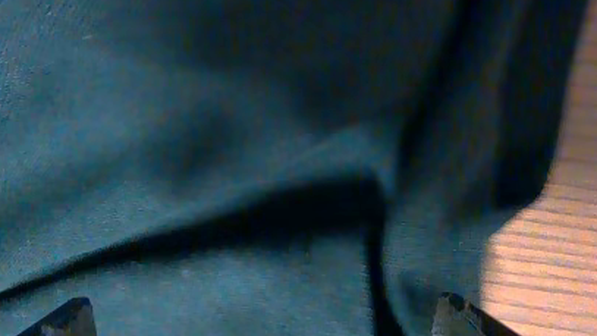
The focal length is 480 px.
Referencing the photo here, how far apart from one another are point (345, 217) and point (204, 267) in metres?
0.041

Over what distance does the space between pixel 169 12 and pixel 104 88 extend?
0.088ft

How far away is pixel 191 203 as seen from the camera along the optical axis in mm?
127

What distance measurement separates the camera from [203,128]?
0.394 feet

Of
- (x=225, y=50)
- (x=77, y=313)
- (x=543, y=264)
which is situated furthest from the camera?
(x=543, y=264)

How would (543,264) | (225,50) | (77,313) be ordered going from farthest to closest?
1. (543,264)
2. (225,50)
3. (77,313)

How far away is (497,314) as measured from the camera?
0.138m

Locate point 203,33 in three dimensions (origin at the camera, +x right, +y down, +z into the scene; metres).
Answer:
(-0.023, -0.032, 0.111)

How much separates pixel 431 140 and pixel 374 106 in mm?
16

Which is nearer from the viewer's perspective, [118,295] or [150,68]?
[150,68]

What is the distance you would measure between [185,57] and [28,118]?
0.152ft

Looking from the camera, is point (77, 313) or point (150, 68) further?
point (150, 68)

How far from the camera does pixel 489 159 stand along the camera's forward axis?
119mm

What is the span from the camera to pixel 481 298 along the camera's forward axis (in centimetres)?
13.5

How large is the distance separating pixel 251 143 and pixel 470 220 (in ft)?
0.189

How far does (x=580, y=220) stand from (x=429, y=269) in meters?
0.043

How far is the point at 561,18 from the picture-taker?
0.113 metres

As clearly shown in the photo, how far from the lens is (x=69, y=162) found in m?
0.126

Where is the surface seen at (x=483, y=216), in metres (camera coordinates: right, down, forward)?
(0.046, 0.012, 0.123)

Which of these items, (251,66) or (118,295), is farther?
(118,295)

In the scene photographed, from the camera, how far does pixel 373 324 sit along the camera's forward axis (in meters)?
0.123

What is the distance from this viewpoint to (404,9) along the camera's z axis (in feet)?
0.360

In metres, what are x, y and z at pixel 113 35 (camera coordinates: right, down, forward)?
(-0.044, -0.032, 0.110)
